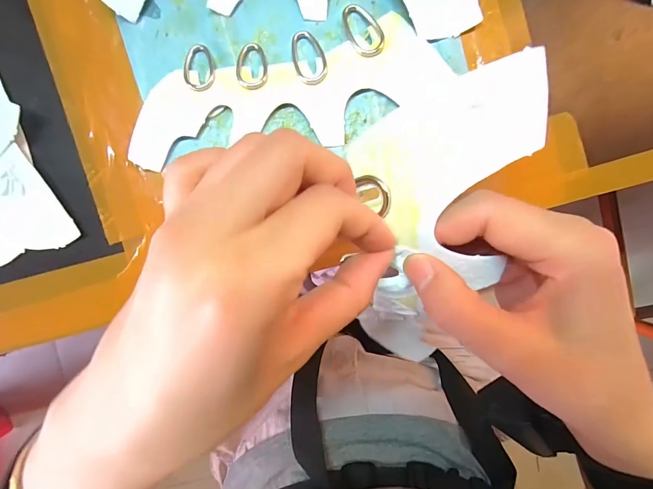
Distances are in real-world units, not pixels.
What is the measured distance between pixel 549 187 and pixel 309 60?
17.2cm

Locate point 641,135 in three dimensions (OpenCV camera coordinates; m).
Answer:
(0.199, -0.069, 0.215)

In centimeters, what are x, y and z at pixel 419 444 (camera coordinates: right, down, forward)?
(8.4, 18.1, 30.5)

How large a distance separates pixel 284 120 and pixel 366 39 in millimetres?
71

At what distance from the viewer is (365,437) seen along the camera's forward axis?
30.3 centimetres

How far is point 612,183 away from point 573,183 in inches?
1.03

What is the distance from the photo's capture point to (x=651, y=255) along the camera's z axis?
100.4 centimetres

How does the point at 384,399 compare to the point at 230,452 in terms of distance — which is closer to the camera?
the point at 384,399

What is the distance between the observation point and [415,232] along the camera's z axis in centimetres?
13.7

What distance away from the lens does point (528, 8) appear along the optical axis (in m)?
0.209

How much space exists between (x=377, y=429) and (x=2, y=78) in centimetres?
38.5

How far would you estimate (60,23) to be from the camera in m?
0.216

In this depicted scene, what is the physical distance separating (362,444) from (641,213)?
3.813ft

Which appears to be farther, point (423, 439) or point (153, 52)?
point (423, 439)

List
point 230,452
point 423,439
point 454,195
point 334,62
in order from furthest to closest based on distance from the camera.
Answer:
point 230,452
point 423,439
point 334,62
point 454,195

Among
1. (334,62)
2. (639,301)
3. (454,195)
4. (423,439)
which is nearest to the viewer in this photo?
(454,195)

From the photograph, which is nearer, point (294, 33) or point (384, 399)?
point (294, 33)

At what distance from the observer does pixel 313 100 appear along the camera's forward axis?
21.1 cm

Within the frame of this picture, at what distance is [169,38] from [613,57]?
0.279 metres

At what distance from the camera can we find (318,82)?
0.211 m

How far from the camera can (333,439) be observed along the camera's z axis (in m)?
0.305

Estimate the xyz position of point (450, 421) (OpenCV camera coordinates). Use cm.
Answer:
(11.8, 16.8, 32.2)

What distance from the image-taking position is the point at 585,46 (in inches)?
8.20
